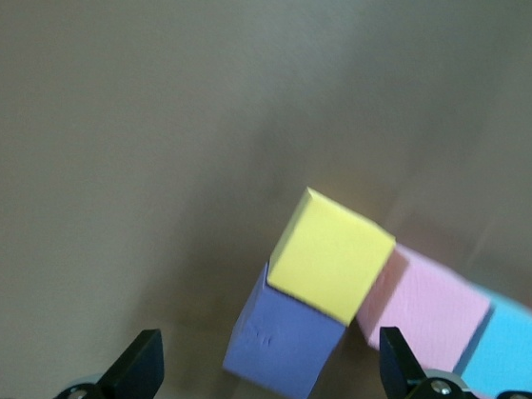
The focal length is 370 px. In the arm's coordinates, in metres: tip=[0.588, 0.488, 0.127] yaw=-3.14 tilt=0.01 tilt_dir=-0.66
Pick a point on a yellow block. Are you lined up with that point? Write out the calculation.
Yellow block: at (331, 253)
Going straight down, the gripper lands at: (278, 283)
Error right in the image ~ 0.033 m
Error up in the image ~ 0.019 m
Image right, in the arm's axes = (cos(yaw), sin(yaw)) = (cos(-3.14), sin(-3.14)) = (-1.000, -0.002)
Image up, in the arm's axes = (-sin(yaw), cos(yaw)) = (0.002, -1.000)
Move = error right * image right + error up * image up = 0.033 * (-1.000, -0.002) + 0.019 * (0.002, -1.000) = (-0.033, -0.019) m
Target = tip + move = (0.588, 0.488) + (-0.033, -0.019) = (0.555, 0.469) m
Length of the move = sqrt((-0.033)**2 + (-0.019)**2) = 0.038 m
Lined up (within 0.02 m)? 0.038 >= 0.02, so no
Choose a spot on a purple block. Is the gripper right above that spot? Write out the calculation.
Purple block: at (279, 335)
Going straight down, the gripper lands at: (278, 283)
Error right in the image ~ 0.000 m
Error up in the image ~ -0.035 m
Image right, in the arm's axes = (cos(yaw), sin(yaw)) = (cos(-3.14), sin(-3.14)) = (-1.000, -0.002)
Image up, in the arm's axes = (-sin(yaw), cos(yaw)) = (0.002, -1.000)
Move = error right * image right + error up * image up = 0.000 * (-1.000, -0.002) + (-0.035) * (0.002, -1.000) = (0.000, 0.035) m
Target = tip + move = (0.588, 0.488) + (0.000, 0.035) = (0.588, 0.523) m
Length of the move = sqrt(0.000**2 + 0.035**2) = 0.035 m
Lined up (within 0.02 m)? 0.035 >= 0.02, so no
